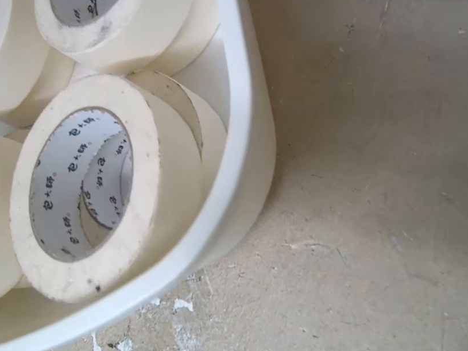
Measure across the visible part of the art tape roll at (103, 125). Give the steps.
Physical size ≈ 10.9 cm
Edge pixels: (33, 286), (163, 101)
Size in the image = √((163 - 33)² + (286 - 101)²) = 226 px
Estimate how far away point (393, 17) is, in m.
0.22
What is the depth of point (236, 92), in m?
0.15
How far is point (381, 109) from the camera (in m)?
0.22
